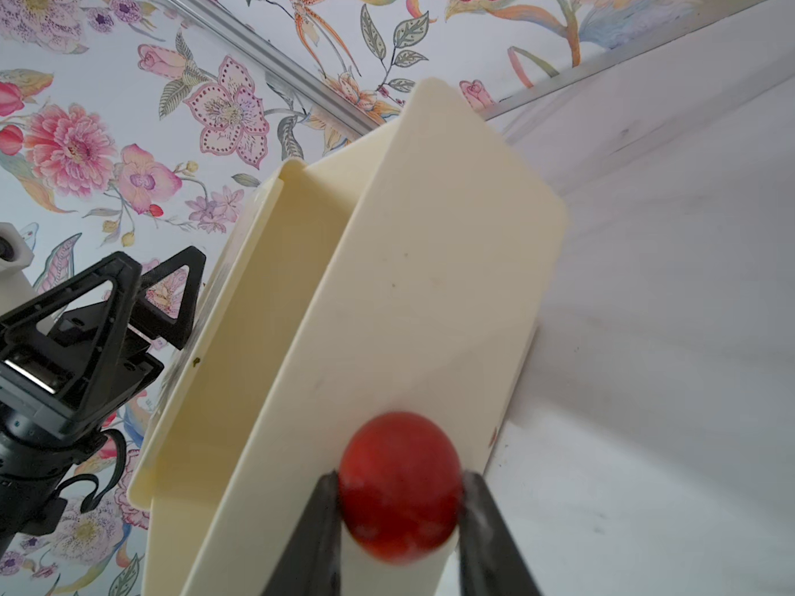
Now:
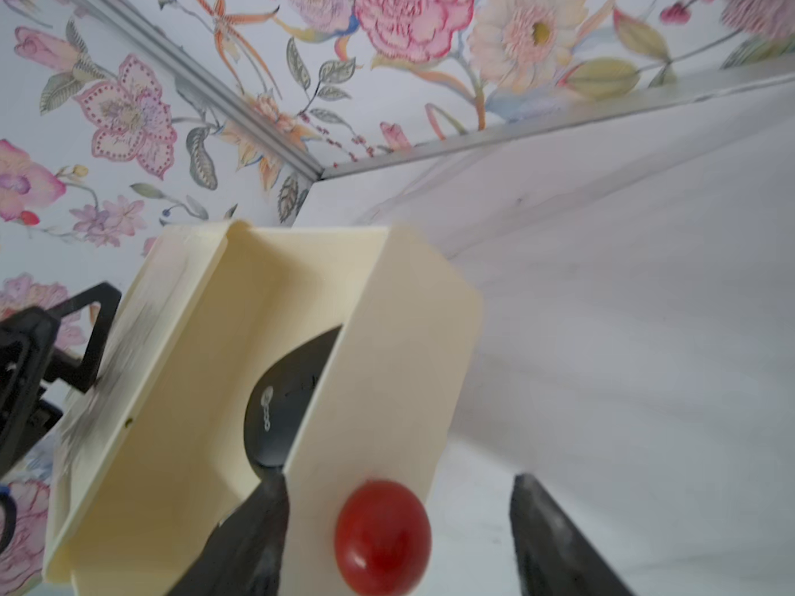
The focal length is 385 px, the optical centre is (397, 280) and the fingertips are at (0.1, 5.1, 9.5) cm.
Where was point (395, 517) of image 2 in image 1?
[415, 456]
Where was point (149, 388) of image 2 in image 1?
[218, 333]
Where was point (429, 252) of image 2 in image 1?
[474, 122]
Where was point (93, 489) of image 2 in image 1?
[168, 420]
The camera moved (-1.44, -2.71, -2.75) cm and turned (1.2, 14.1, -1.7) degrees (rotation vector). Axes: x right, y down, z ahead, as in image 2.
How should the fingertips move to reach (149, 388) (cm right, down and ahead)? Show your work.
In image 1: (218, 333)
Lens distortion: small
Corrected for the turn = (218, 333) rotated by (-1.2, -14.1, 1.7) degrees = (82, 343)
Parallax in x = 82 - 149 = -67 px
Pixels from centre = 82 - 397 = -315 px
Depth = (focal length · move right - pixels from centre · move ahead) / parallax = (385 · (-1.44) - (-315) · (-2.75)) / (-67) = (-554.4 - 866.25) / (-67) = -1420.65 / (-67) = 21.2 cm
Right of the camera ≈ -13.7 cm
Down from the camera ≈ 5.6 cm
From the fingertips = (right, down, depth) - fingertips = (-13.7, 5.6, 21.2) - (0.1, 5.1, 9.5) = (-13.8, 0.5, 11.7) cm
Between the fingers? no
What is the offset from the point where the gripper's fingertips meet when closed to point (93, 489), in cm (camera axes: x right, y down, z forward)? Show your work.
In image 1: (168, 420)
Lens distortion: small
Corrected for the turn = (168, 420) rotated by (-1.2, -14.1, 1.7) degrees = (5, 451)
Parallax in x = 5 - 93 = -88 px
Pixels from centre = 5 - 397 = -392 px
Depth = (focal length · move right - pixels from centre · move ahead) / parallax = (385 · (-1.44) - (-392) · (-2.75)) / (-88) = (-554.4 - 1078) / (-88) = -1632.4 / (-88) = 18.6 cm
Right of the camera ≈ -14.7 cm
Down from the camera ≈ 9.5 cm
From the fingertips = (right, down, depth) - fingertips = (-14.7, 9.5, 18.6) - (0.1, 5.1, 9.5) = (-14.8, 4.4, 9.1) cm
Between the fingers? no
